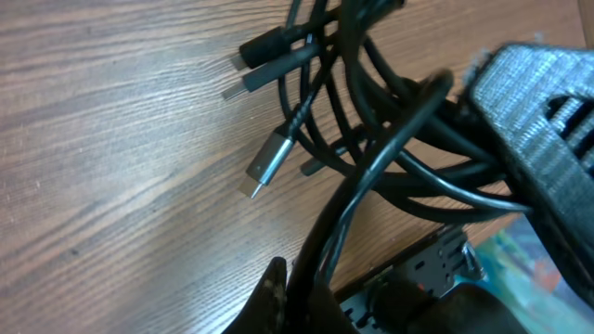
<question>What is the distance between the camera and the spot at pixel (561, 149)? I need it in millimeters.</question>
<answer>I'd say 68 millimeters.</answer>
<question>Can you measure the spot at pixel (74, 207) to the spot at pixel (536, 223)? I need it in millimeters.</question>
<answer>It's about 321 millimeters.</answer>
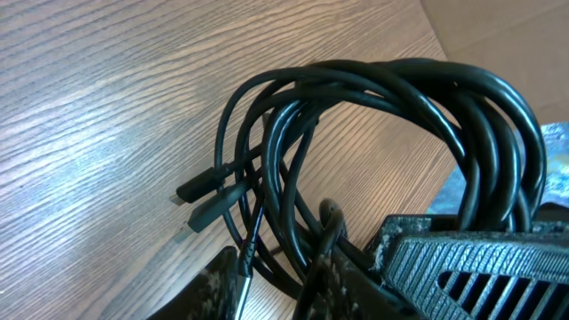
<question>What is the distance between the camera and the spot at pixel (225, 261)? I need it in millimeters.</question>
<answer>I'd say 80 millimeters.</answer>
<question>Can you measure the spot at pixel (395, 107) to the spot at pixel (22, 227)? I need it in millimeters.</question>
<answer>It's about 304 millimeters.</answer>
